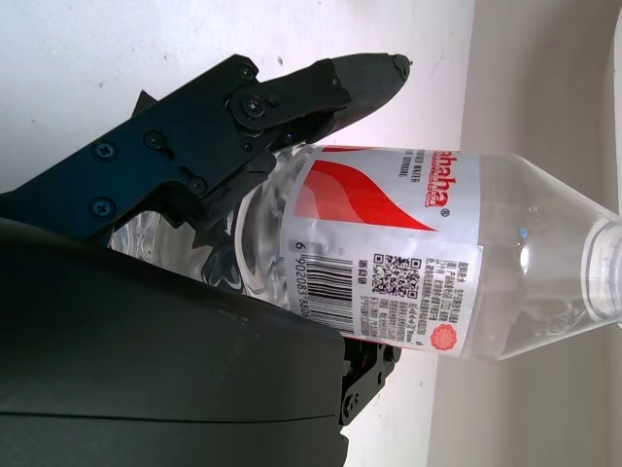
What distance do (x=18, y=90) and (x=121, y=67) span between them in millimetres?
38

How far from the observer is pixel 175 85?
6.44 inches

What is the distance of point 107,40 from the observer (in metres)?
0.137

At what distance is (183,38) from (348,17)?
0.603 ft

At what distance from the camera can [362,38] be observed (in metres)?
0.331

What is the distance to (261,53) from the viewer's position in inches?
8.38

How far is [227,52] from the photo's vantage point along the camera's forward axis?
19.1cm

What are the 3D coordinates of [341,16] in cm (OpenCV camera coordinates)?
(1.7, -16.9, 29.4)

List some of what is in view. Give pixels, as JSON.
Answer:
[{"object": "shiny printed label", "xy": [390, 249]}]

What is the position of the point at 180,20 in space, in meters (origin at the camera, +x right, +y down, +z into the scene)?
(-0.060, -0.093, 0.165)

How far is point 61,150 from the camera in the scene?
0.411 ft

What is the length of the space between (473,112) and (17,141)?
0.818 metres

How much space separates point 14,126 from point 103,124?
0.093 feet

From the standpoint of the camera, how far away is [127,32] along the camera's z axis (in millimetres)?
144

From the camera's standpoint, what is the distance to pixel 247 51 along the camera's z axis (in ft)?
0.666

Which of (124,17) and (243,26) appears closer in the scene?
(124,17)
